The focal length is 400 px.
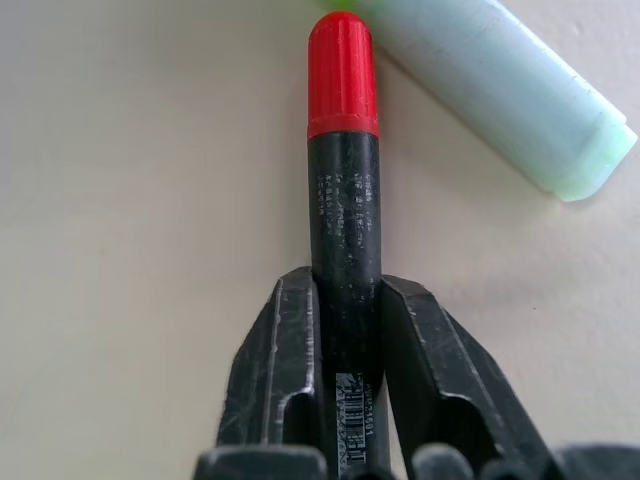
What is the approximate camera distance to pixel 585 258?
0.341 ft

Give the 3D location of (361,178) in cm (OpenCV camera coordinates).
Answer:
(1.1, -1.4, 8.9)

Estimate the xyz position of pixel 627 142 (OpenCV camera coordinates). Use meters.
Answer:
(0.074, -0.023, 0.092)

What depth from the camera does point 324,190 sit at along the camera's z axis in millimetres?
90

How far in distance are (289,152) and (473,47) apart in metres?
0.052

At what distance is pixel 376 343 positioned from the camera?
87 mm

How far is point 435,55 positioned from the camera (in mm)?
97

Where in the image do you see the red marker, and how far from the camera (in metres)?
(342, 181), 0.089 metres

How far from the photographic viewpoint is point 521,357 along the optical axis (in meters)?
0.102

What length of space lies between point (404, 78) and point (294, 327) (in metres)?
0.073

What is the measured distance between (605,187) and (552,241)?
0.068 ft

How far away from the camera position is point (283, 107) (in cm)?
10.7

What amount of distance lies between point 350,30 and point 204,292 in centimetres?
7.5

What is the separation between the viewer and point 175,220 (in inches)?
4.16

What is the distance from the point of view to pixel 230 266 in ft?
0.347
